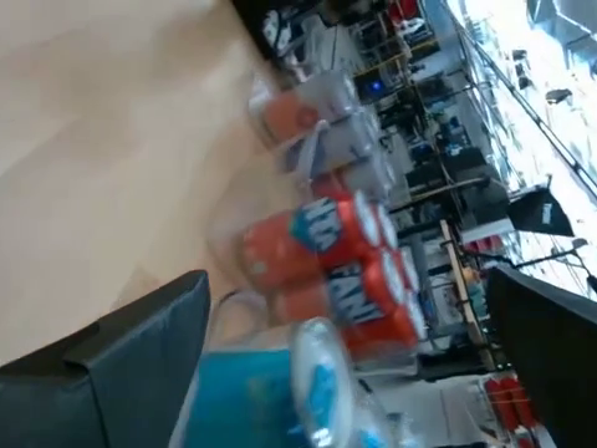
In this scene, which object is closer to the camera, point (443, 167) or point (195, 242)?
point (195, 242)

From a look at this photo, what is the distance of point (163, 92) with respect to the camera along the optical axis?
1.227 feet

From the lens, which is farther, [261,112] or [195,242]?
[261,112]

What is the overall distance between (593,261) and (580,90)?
171.2 centimetres

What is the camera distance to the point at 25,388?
4.8cm

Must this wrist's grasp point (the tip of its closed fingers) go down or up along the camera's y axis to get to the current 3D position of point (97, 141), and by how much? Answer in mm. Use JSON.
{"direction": "up", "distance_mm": 76}

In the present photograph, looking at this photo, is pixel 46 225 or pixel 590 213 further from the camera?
pixel 590 213

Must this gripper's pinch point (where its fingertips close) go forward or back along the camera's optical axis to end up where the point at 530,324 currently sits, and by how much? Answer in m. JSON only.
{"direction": "back", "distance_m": 0.022}

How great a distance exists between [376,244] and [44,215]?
0.266 metres

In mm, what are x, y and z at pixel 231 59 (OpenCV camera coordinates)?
(-90, -223, 547)

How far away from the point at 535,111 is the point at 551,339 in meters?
4.897

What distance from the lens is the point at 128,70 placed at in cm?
34.0

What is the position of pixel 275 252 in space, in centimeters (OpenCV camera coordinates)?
(-2.2, 2.7, 38.9)

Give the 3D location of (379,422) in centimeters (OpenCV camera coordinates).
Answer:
(4.0, 9.7, 19.6)

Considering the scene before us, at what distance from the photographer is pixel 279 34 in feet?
2.202

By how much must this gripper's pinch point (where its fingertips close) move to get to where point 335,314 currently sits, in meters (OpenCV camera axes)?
(0.023, 0.070, 0.287)

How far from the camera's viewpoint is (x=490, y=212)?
3374mm

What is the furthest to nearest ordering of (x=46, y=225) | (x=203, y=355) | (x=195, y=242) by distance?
(x=195, y=242) > (x=46, y=225) > (x=203, y=355)

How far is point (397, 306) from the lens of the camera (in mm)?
389

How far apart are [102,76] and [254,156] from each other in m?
0.223

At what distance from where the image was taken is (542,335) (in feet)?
0.273

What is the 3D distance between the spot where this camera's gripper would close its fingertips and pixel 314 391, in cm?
5.8

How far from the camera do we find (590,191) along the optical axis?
3.920m

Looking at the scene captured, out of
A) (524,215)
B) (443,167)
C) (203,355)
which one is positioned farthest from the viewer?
(443,167)

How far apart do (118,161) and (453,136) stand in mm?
4287

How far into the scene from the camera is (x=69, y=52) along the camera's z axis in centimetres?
28.5

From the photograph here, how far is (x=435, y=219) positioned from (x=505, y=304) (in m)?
3.822
